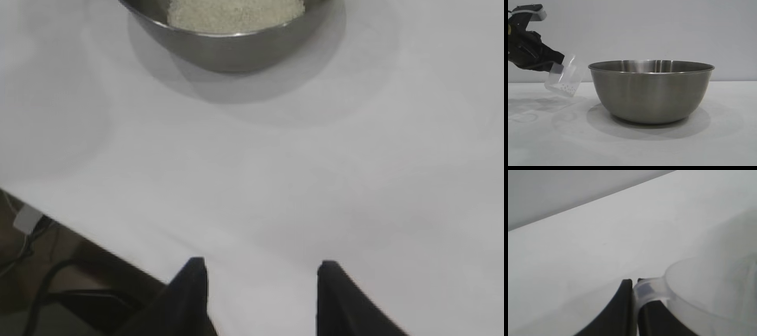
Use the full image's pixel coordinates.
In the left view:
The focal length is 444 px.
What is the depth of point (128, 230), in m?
0.286
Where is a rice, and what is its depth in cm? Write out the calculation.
Position in the image: (235, 4)
Opposite edges: (168, 6), (304, 6)
Span in pixels = 304 - 168 = 136 px
Real span ~ 10.8 cm
Distance = focal length * real span / span in pixels = 444 * 10.8 / 136 = 35.3 cm
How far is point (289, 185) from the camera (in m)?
0.299
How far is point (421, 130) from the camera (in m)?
0.318
